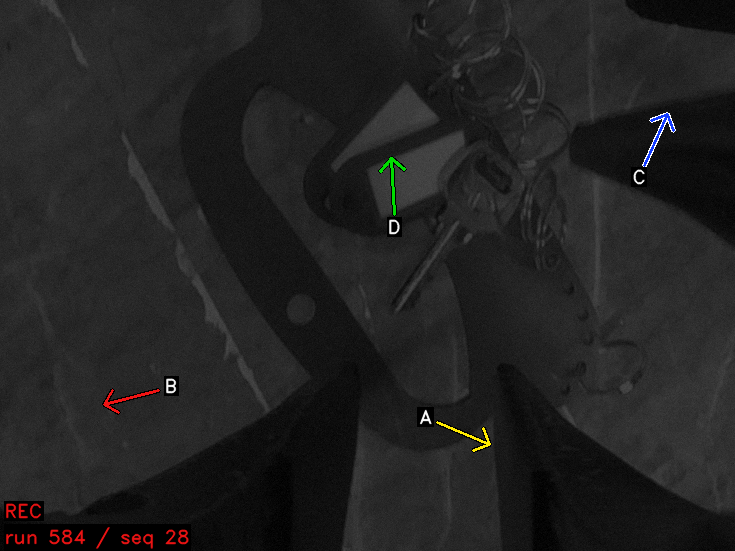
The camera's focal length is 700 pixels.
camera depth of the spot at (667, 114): 131mm.
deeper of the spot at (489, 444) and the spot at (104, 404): The spot at (489, 444).
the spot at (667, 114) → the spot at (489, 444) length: 117mm.
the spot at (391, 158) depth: 186mm.
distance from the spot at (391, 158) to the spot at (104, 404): 93mm.
